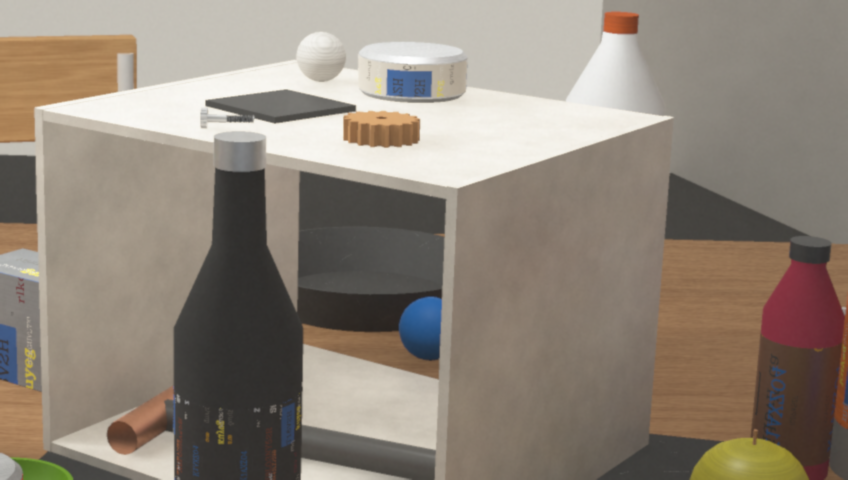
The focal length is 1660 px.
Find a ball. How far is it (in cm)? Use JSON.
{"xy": [321, 57], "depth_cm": 131.3}
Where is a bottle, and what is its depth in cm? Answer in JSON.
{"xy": [238, 339], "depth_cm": 93.6}
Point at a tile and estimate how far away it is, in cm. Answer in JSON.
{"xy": [280, 106], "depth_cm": 120.3}
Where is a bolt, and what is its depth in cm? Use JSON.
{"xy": [221, 118], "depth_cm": 113.9}
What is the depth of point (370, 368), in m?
1.436
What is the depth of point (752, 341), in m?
1.571
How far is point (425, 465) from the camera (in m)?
1.190
